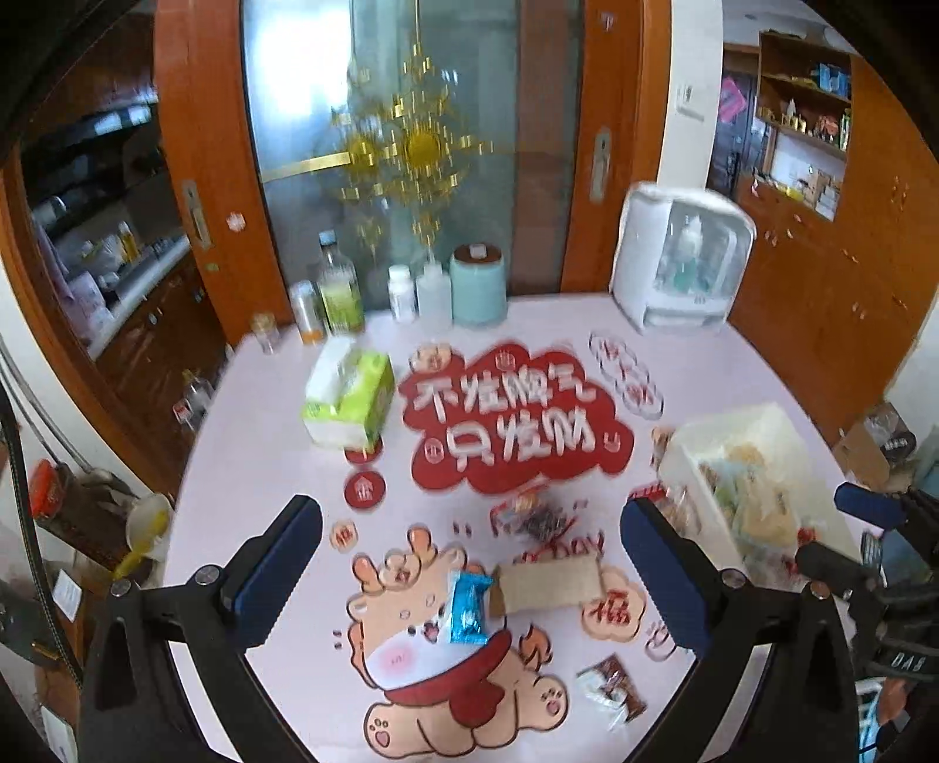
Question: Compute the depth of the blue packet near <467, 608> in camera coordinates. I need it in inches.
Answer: approx. 12.3 inches

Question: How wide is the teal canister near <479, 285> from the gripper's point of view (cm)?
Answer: approx. 9.9 centimeters

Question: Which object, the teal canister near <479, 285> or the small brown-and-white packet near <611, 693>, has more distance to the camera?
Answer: the teal canister

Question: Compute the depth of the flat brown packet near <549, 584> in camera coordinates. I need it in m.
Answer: approx. 0.338 meters

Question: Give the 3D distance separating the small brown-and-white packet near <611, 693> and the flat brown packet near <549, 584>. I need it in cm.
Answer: approx. 14.8 centimeters

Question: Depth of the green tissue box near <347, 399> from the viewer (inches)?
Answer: approx. 17.6 inches

